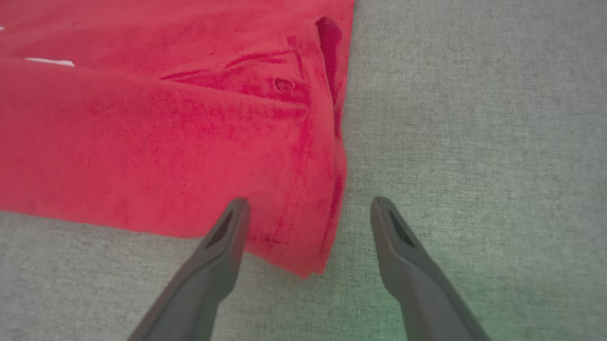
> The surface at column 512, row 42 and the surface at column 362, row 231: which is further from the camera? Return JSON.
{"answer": "surface at column 512, row 42"}
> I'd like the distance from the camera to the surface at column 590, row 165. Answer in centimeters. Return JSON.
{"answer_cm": 12.5}
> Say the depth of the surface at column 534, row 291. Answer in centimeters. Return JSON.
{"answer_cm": 11.5}
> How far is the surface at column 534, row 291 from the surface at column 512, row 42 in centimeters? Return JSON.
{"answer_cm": 12.2}
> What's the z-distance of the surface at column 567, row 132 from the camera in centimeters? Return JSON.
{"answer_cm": 13.1}
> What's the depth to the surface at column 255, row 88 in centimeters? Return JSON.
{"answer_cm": 13.8}
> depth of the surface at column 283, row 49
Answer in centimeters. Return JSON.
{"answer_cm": 13.9}
